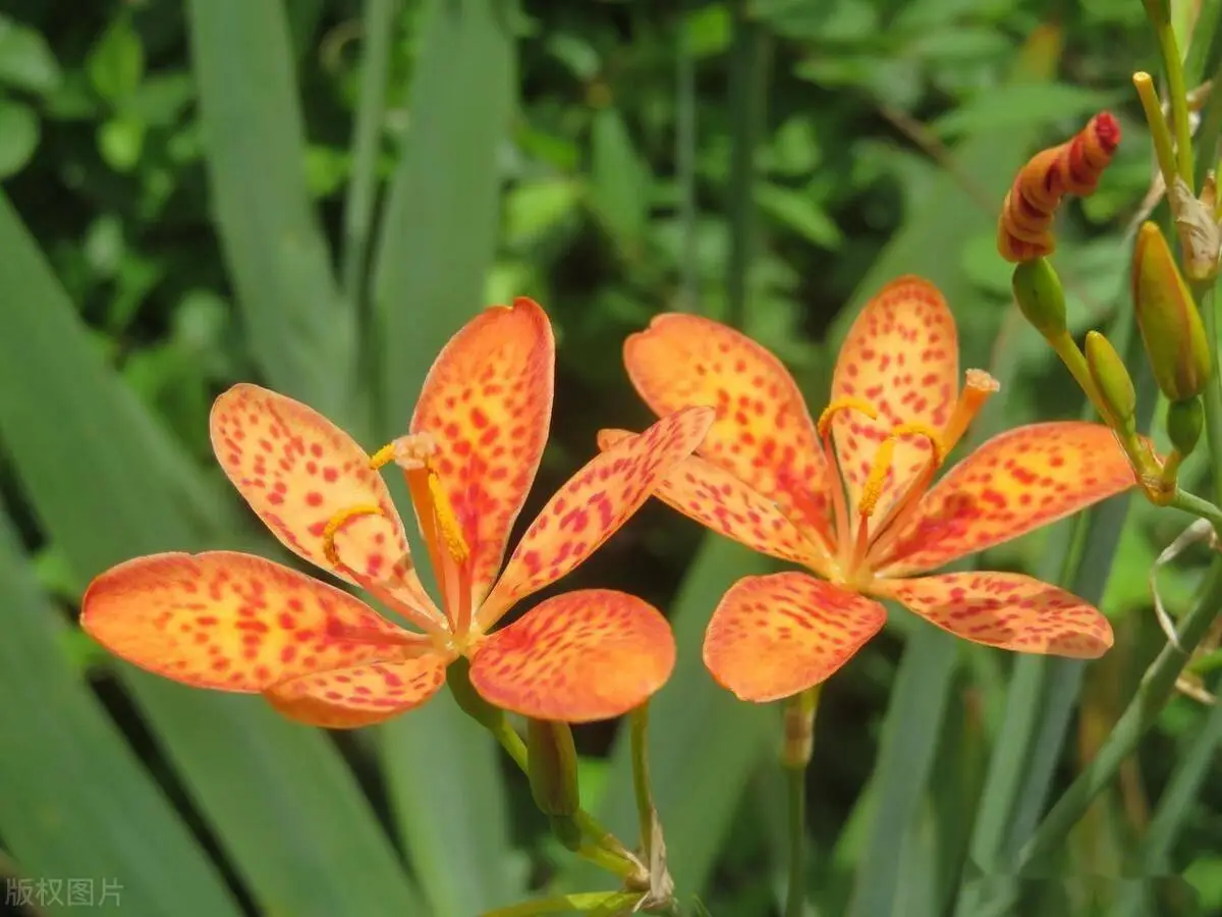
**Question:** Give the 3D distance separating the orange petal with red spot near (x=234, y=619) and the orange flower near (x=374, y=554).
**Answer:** 2.0 centimetres

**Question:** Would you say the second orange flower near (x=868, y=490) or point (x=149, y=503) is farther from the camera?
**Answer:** point (x=149, y=503)

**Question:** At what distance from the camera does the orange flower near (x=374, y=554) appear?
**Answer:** 17.5 centimetres

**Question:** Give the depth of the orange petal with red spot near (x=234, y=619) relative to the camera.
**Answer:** 15.7 centimetres

